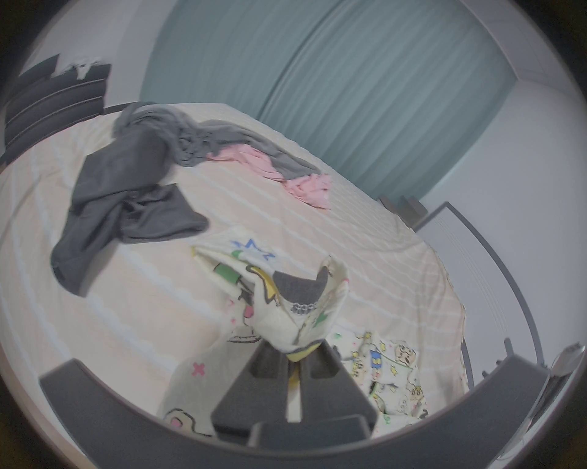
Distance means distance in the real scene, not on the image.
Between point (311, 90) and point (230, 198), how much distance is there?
1.265m

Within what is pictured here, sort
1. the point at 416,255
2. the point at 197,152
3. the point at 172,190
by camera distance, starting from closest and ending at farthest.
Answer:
the point at 172,190
the point at 197,152
the point at 416,255

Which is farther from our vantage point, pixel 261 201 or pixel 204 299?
pixel 261 201

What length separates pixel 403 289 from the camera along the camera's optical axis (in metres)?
0.486

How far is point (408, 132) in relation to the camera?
40.02 inches

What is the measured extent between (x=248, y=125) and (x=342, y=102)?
798 mm

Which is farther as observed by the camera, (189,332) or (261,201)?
(261,201)

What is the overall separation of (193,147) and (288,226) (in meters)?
0.323

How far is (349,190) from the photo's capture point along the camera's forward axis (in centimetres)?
93.4

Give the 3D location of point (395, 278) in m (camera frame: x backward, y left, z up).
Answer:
(-0.502, -0.375, -0.161)

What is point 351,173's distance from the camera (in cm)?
136.7

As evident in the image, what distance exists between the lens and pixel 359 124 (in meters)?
1.079

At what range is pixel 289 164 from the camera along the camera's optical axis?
0.482 m

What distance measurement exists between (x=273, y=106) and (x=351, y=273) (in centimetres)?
139.1

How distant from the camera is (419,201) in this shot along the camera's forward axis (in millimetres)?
1372

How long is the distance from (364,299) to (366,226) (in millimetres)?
407

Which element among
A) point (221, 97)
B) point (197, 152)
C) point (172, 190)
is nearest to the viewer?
point (172, 190)

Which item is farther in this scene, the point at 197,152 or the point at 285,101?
the point at 285,101

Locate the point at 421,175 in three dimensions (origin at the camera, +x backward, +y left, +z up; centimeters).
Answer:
(-125.1, -128.5, 58.5)

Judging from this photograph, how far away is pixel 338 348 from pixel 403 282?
453mm

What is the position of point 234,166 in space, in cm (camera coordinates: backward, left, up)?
(-42.6, 17.0, 19.8)

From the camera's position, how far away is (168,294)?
159 millimetres

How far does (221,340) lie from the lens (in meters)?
0.161
